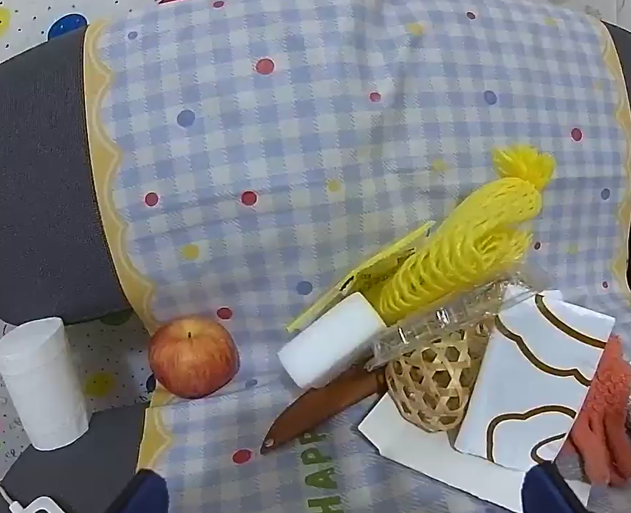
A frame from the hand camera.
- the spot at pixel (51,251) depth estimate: 35.0 centimetres
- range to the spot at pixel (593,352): 21.3 centimetres
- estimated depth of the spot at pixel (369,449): 29.6 centimetres
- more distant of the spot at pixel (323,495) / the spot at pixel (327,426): The spot at pixel (327,426)
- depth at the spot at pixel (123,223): 35.8 centimetres
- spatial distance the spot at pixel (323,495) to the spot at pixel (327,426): 6.5 centimetres
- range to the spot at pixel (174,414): 36.6 centimetres
